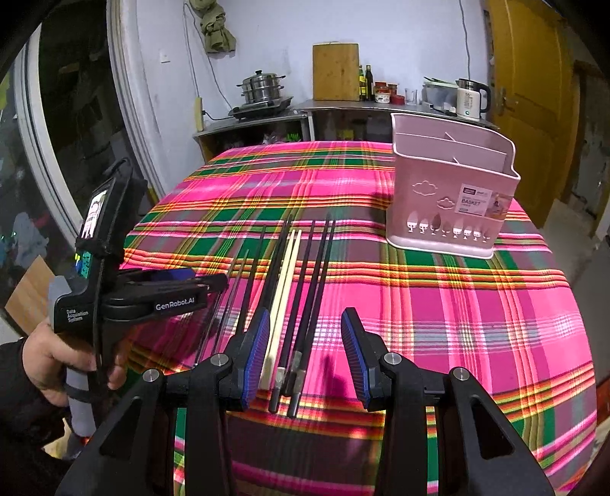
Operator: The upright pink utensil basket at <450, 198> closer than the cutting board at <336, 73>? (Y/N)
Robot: Y
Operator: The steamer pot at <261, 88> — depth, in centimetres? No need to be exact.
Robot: 115 centimetres, roughly.
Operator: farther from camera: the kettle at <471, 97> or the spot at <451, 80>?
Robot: The spot at <451, 80> sits farther back.
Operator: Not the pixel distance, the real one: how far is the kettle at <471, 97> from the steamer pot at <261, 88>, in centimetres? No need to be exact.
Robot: Roughly 122 centimetres in a straight line.
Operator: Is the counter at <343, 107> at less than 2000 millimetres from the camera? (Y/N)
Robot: Y
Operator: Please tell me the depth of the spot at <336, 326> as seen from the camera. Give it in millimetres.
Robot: Close to 197 millimetres.
